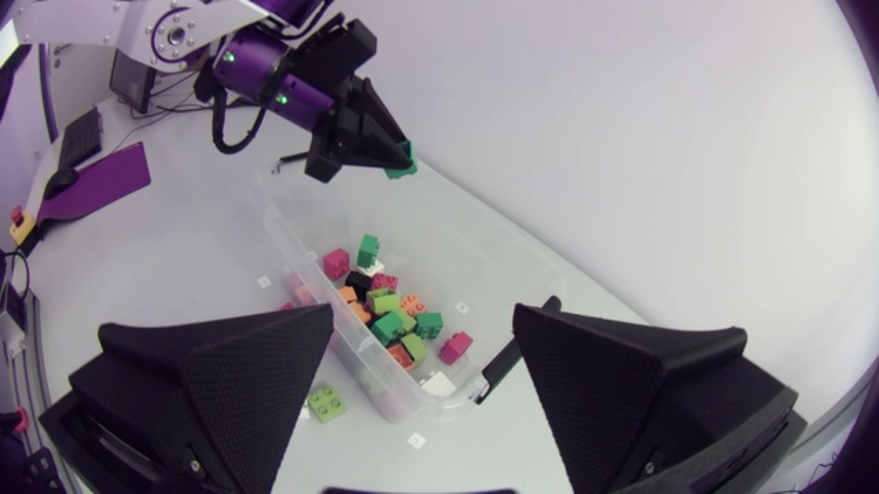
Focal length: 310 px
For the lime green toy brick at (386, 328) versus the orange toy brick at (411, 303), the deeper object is the orange toy brick.
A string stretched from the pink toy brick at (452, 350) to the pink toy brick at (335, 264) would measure nineteen centimetres.
